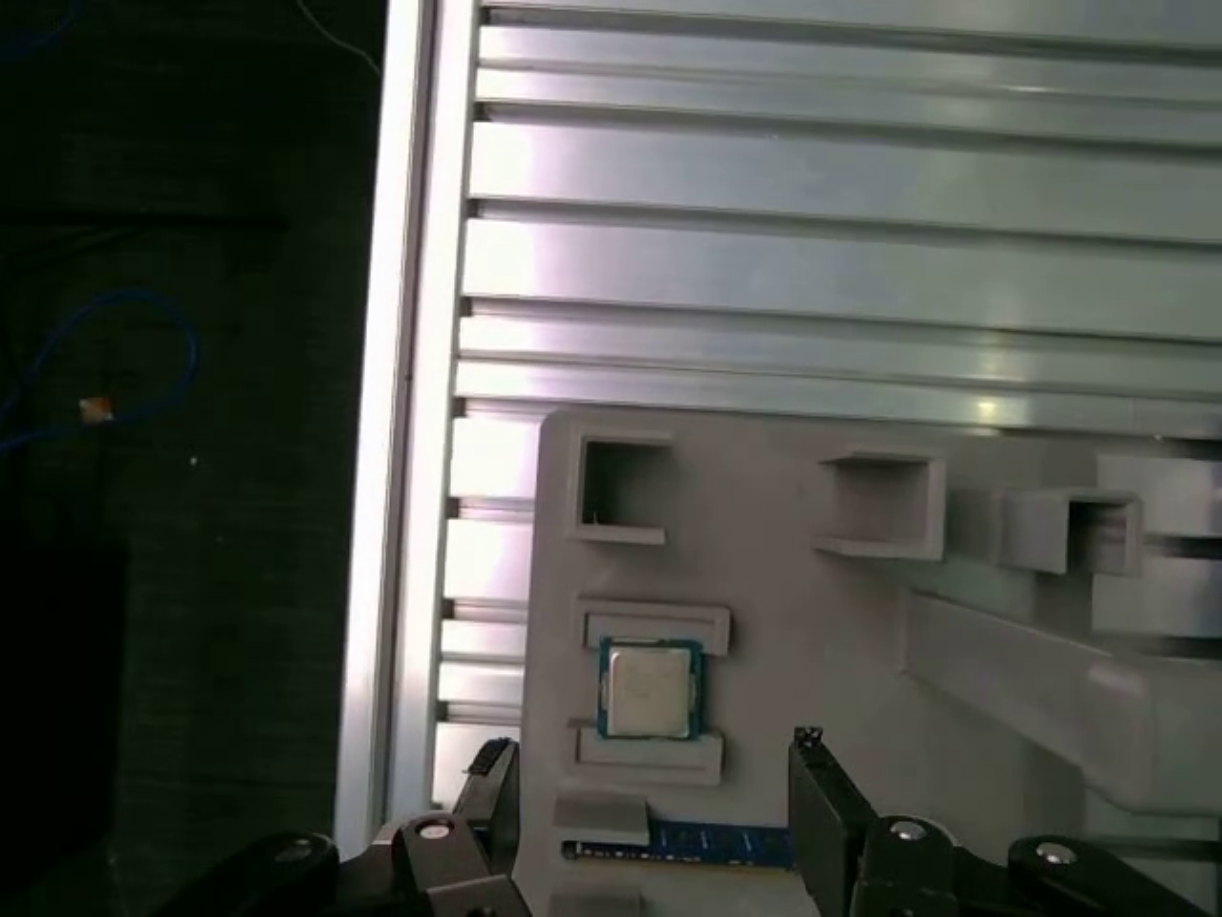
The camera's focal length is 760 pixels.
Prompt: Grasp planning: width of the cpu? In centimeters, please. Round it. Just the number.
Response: 4

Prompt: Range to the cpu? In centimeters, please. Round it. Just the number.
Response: 27

